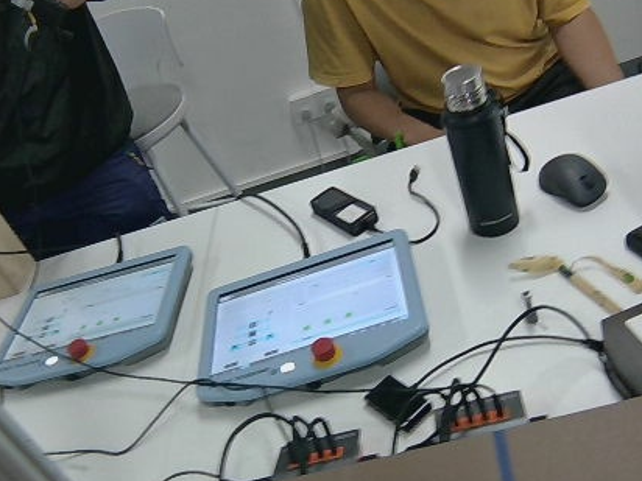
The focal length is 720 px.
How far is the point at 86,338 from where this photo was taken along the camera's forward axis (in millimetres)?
1054

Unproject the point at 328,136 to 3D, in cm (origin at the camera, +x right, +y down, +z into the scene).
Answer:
(2.6, -36.8, 256.8)

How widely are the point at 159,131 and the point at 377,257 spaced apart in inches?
41.18

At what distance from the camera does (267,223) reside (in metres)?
1.185

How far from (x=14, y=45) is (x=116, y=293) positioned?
0.572 meters

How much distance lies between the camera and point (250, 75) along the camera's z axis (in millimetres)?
2442

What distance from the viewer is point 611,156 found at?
3.305 feet

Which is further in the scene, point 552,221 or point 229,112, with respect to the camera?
point 229,112

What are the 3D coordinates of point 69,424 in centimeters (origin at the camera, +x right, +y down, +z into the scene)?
(-33.5, 24.5, 96.3)

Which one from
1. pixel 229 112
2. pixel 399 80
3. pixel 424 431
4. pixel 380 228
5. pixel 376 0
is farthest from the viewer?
pixel 229 112

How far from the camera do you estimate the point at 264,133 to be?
8.411 ft

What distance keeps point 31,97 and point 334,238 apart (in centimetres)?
71.5

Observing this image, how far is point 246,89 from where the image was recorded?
97.26 inches

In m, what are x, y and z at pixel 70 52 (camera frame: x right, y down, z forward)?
(-0.498, -0.375, 1.475)

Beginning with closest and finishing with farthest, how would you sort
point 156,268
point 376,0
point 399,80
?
1. point 156,268
2. point 376,0
3. point 399,80

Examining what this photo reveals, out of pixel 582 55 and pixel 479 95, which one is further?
pixel 582 55

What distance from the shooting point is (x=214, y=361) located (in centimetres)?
91.6

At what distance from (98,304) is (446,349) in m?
0.565

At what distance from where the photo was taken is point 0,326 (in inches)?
48.06

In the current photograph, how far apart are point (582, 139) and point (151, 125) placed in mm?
1143

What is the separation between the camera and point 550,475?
55.0 cm

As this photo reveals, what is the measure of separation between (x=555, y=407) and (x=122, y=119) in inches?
46.54
